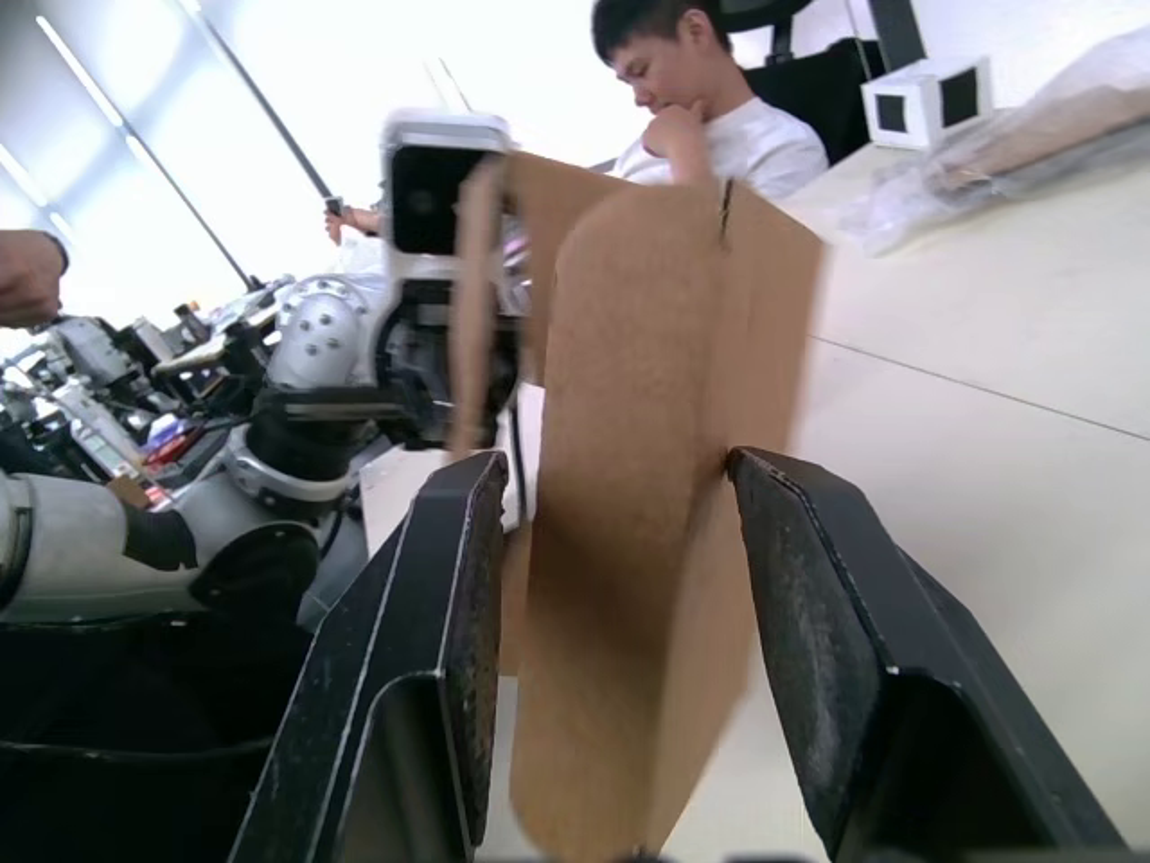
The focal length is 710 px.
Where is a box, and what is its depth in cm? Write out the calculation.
Position in the image: (931, 97)
Endpoints: (864, 109), (991, 98)
Span in the image = √((991 − 864)² + (109 − 98)²) = 127 px
Real span ≈ 12.9 cm
Depth = focal length × real span / span in the image = 710 × 12.9 / 127 = 72.1 cm
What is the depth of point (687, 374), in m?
0.093
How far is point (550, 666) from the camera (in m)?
0.100
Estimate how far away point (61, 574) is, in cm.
30.0
